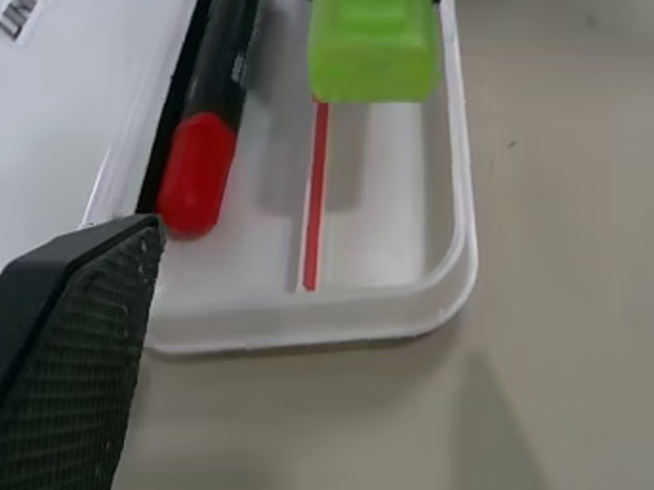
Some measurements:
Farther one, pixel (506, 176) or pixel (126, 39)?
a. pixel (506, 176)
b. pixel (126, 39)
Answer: b. pixel (126, 39)
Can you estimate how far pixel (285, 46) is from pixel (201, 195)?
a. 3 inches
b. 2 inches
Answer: a. 3 inches
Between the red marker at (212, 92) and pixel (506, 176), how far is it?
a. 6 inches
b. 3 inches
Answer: b. 3 inches
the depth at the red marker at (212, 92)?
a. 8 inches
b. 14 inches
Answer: a. 8 inches
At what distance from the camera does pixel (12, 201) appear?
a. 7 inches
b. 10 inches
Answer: a. 7 inches
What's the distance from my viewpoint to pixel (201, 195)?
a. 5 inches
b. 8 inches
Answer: b. 8 inches
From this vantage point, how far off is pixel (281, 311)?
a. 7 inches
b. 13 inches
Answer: a. 7 inches
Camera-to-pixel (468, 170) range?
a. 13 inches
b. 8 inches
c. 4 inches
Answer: b. 8 inches
